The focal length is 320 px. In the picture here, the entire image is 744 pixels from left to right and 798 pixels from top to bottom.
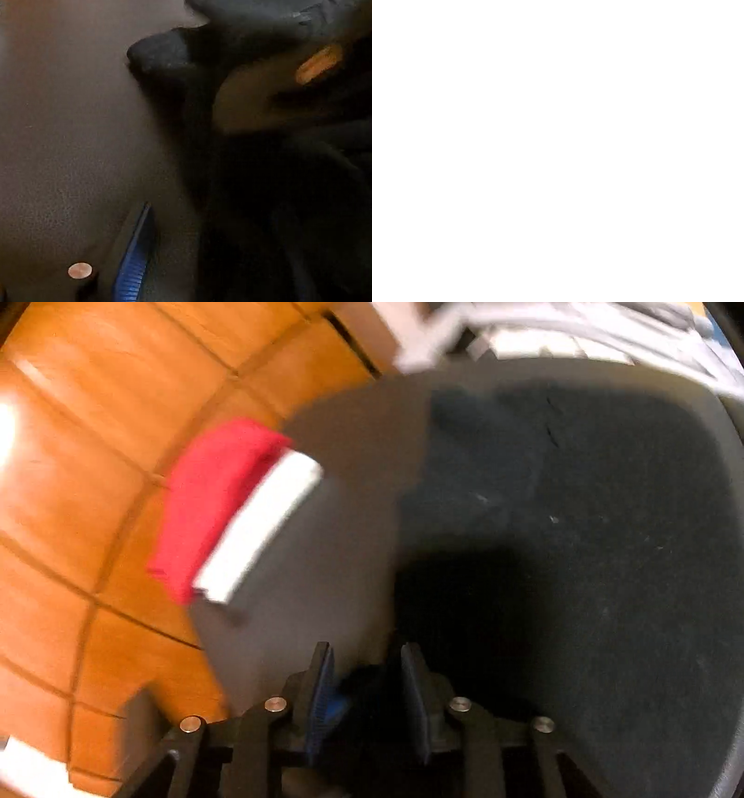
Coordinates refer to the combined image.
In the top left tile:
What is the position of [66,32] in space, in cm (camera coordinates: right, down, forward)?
(-10.7, -10.1, 25.3)

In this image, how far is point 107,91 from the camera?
19.4cm

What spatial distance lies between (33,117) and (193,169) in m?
0.098

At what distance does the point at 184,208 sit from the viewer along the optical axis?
138 mm

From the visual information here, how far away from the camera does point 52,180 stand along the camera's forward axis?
142 millimetres

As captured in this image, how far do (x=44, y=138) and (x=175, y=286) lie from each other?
0.339 feet

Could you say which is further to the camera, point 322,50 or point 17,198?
point 17,198

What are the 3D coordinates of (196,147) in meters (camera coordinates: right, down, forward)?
(0.005, -0.002, 0.155)

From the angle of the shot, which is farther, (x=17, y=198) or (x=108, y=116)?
(x=108, y=116)

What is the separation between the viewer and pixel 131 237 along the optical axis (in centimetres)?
9.5

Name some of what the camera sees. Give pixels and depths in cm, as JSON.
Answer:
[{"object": "dark round table", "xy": [4, 126], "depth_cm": 16.4}]

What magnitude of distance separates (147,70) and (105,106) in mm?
40

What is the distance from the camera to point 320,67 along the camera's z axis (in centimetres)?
6.4

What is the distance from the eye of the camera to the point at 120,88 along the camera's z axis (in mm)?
198

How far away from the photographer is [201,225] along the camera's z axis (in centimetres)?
13.2

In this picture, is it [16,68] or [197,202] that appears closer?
[197,202]

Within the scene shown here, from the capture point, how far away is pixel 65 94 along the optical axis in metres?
0.189
